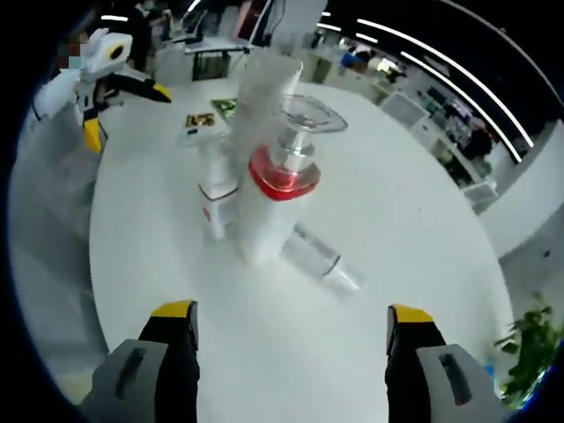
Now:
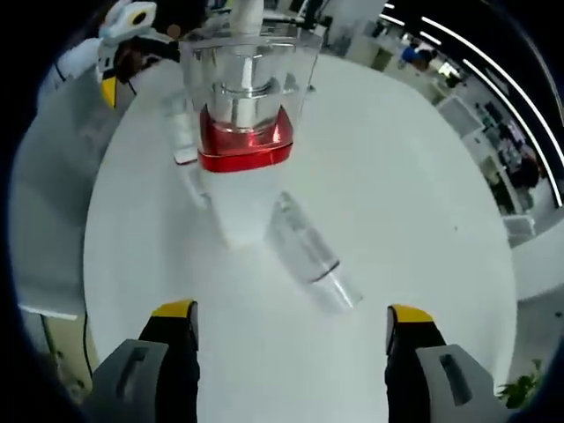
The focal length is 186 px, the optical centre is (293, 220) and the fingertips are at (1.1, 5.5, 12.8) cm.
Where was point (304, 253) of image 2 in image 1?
[314, 254]
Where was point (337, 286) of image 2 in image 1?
[343, 275]
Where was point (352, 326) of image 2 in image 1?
[359, 306]
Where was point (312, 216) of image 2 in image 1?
[305, 227]
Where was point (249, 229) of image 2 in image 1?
[274, 244]
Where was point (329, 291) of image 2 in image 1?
[337, 279]
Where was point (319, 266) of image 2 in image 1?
[326, 263]
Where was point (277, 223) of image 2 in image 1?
[290, 237]
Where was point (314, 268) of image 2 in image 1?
[323, 264]
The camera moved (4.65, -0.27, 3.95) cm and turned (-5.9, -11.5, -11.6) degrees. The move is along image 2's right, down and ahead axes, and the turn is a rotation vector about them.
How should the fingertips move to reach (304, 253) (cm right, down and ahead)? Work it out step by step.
Same point in image 1: (314, 254)
Lens distortion: small
With the camera's turn undone = (314, 254) rotated by (5.9, 11.5, 11.6) degrees = (347, 243)
Parallax in x = 347 - 304 = 43 px
Pixels from centre = 347 - 293 = 54 px
Depth = (focal length × move right - pixels from centre × move ahead) / parallax = (186 × 4.65 - 54 × 3.95) / 43 = (864.9 - 213.3) / 43 = 651.6 / 43 = 15.2 cm
Right of the camera = (x - centre x) × depth / focal length = (304 - 293) × 15.2 / 186 = 0.9 cm
Down from the camera = (y - centre y) × depth / focal length = (253 - 220) × 15.2 / 186 = 2.7 cm
From the fingertips = (right, down, depth) - fingertips = (0.9, 2.7, 15.2) - (1.1, 5.5, 12.8) = (-0.2, -2.8, 2.4) cm
Is that point where the fingertips would close? no
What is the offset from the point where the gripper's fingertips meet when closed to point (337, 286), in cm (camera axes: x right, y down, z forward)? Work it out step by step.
Same point in image 1: (343, 275)
Lens distortion: small
With the camera's turn undone = (343, 275) rotated by (5.9, 11.5, 11.6) degrees = (372, 271)
Parallax in x = 372 - 337 = 35 px
Pixels from centre = 372 - 293 = 79 px
Depth = (focal length × move right - pixels from centre × move ahead) / parallax = (186 × 4.65 - 79 × 3.95) / 35 = (864.9 - 312.05) / 35 = 552.85 / 35 = 15.8 cm
Right of the camera ≈ 4.0 cm
Down from the camera ≈ 6.0 cm
From the fingertips = (right, down, depth) - fingertips = (4.0, 6.0, 15.8) - (1.1, 5.5, 12.8) = (2.9, 0.5, 3.0) cm
Is that point where the fingertips would close? no
